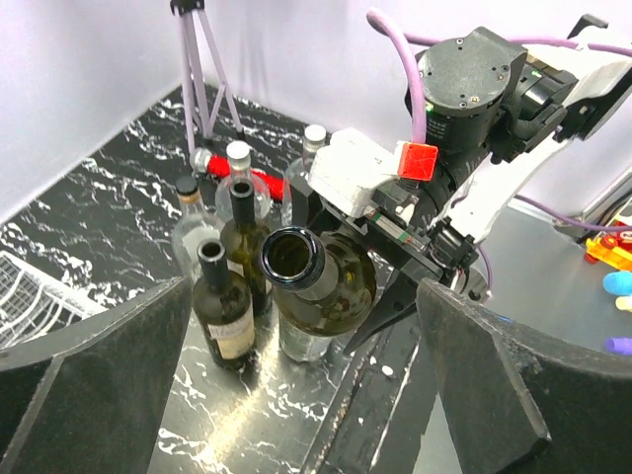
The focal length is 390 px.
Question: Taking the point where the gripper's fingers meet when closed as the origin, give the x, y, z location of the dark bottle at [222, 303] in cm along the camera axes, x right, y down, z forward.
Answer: (-10.1, 5.7, 31.2)

